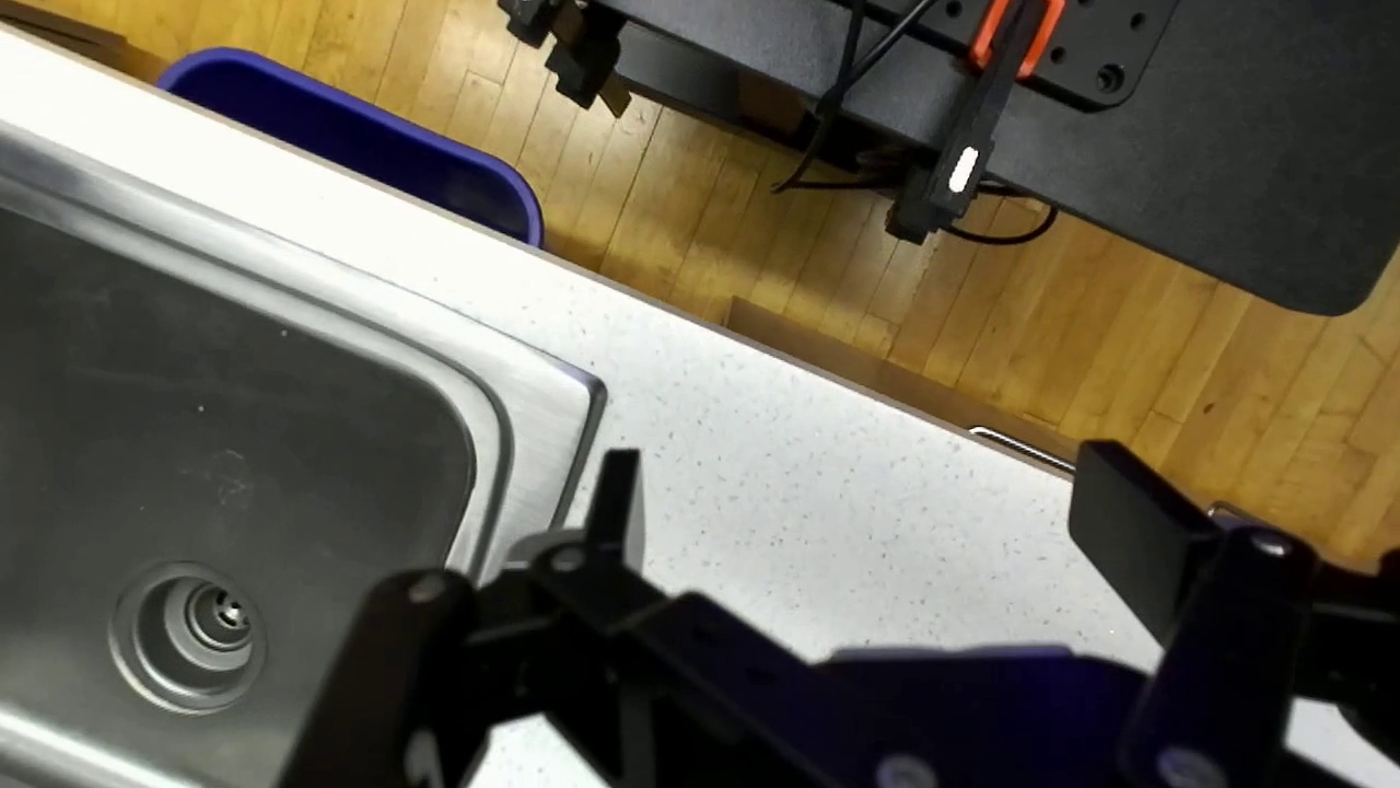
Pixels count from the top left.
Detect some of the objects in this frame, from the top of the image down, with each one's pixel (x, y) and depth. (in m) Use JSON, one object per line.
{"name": "dark blue plastic bin", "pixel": [251, 89], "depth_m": 0.789}
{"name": "stainless steel sink", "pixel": [217, 435], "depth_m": 0.542}

